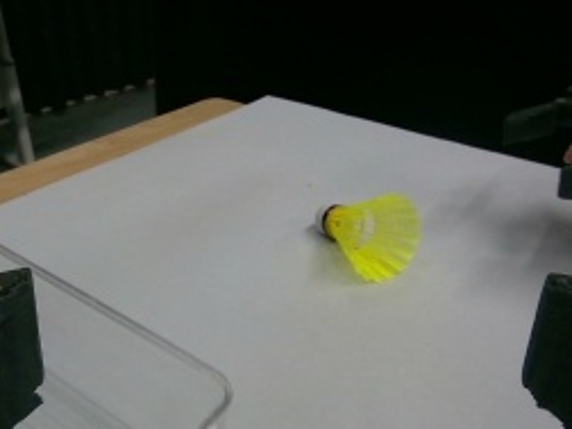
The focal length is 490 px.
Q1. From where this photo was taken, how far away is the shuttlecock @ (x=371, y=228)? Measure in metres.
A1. around 0.376 metres

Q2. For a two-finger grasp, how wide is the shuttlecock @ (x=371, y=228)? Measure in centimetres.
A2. around 6.1 centimetres

